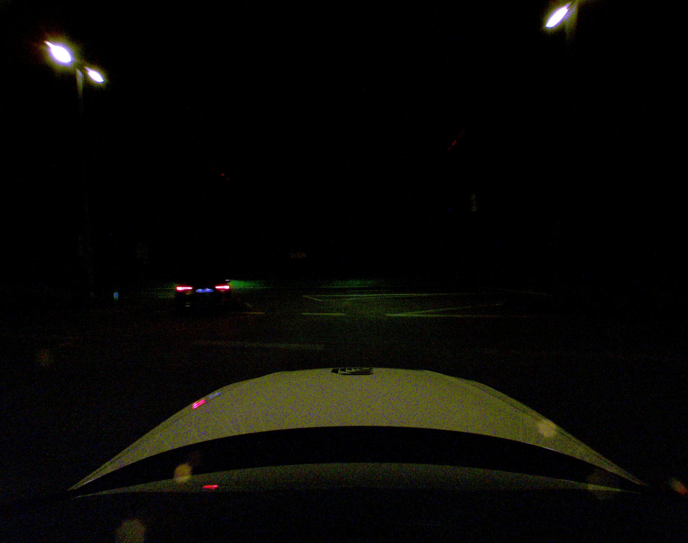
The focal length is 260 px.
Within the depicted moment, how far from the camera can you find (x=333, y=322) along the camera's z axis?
24.7 feet

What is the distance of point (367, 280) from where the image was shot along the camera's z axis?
23.2m

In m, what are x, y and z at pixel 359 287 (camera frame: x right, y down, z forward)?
(0.95, 1.47, 22.25)

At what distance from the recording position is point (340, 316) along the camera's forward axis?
28.0ft

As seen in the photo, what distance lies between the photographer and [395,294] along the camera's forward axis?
50.2ft

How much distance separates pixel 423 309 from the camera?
31.8ft

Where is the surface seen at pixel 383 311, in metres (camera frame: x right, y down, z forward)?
(1.27, 1.51, 9.48)

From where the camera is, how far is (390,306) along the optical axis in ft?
34.4

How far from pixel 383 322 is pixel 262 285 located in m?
18.1

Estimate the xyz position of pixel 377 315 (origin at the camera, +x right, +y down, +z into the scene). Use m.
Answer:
(0.96, 1.51, 8.71)

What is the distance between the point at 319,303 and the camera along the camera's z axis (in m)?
12.1

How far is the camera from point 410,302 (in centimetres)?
1179

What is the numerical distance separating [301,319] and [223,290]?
326cm

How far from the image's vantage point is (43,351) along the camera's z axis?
5.23 metres
